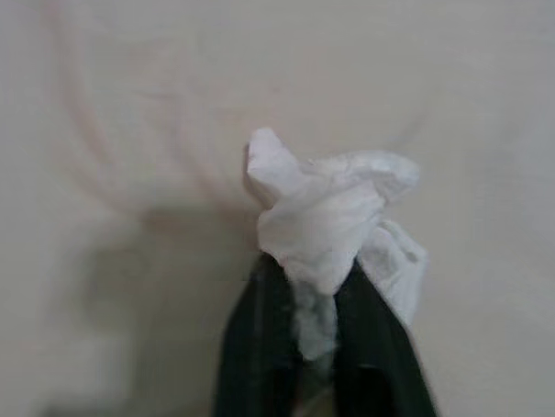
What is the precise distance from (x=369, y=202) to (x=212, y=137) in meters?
0.059

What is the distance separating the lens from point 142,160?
11.4 centimetres

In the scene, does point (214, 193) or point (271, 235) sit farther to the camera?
point (214, 193)

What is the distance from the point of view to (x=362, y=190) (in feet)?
0.288

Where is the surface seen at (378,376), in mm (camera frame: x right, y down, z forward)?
(17, 29, 64)

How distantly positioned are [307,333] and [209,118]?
0.260ft

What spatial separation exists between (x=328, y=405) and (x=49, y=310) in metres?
0.072

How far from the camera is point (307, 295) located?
0.238 ft

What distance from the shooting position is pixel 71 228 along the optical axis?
4.07 inches

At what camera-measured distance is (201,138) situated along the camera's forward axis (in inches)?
4.72

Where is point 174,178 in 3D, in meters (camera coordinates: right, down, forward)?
(-0.031, -0.009, 0.113)

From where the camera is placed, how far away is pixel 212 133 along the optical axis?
0.399 ft

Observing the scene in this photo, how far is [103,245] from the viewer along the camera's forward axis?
10.4cm

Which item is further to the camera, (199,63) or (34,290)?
(199,63)

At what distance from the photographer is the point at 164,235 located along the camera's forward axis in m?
0.108

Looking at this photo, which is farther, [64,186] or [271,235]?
[64,186]

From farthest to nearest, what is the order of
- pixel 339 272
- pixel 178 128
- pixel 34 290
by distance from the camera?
pixel 178 128
pixel 34 290
pixel 339 272

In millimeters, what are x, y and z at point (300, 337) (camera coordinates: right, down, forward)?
(4, 25, 73)

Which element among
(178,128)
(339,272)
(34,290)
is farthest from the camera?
(178,128)

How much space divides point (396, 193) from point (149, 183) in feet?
0.233

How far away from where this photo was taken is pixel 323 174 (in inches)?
3.53

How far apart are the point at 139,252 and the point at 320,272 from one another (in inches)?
2.24

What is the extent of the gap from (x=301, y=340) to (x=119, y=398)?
0.167 ft
